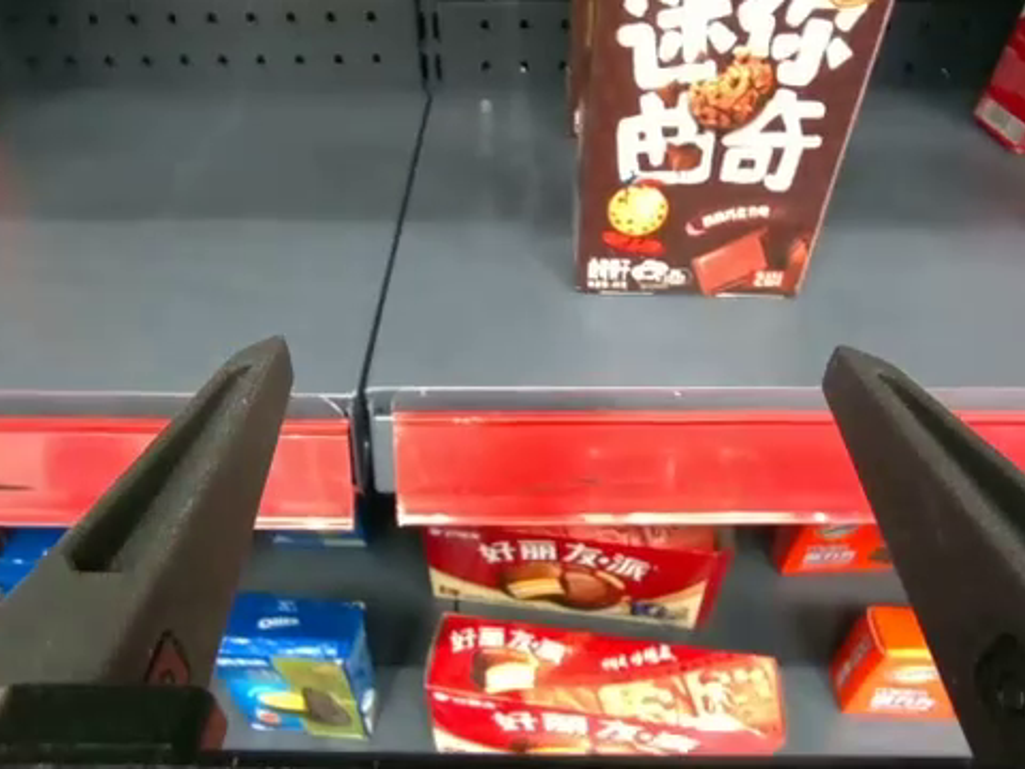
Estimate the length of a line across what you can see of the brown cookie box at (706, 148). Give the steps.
Real size: about 9.2 cm
Endpoints: (579, 148), (844, 148)
Size in pixels = 844 - 579 = 265 px
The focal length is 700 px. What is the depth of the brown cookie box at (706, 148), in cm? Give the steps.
Distance = focal length * real size / size in pixels = 700 * 9.2 / 265 = 24.3 cm
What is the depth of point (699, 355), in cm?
25.6
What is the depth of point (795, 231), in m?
0.27
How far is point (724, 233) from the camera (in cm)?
26.7
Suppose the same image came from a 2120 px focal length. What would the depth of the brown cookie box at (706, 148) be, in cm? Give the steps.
Distance = focal length * real size / size in pixels = 2120 * 9.2 / 265 = 73.6 cm
